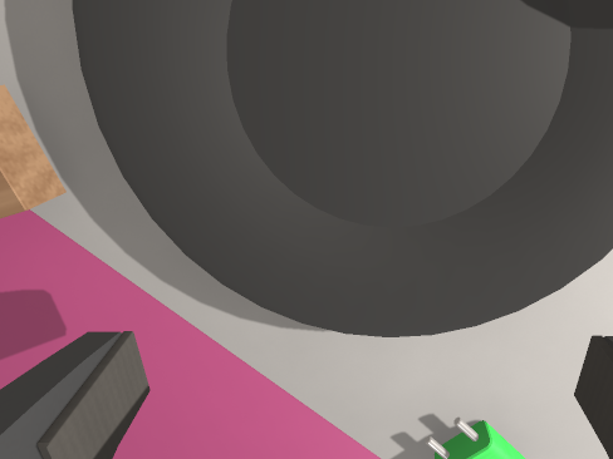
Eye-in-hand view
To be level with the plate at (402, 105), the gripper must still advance 9cm.
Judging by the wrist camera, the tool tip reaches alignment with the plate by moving up.
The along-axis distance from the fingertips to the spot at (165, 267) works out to 9cm.
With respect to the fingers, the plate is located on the right.
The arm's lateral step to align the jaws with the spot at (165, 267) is 9cm left.
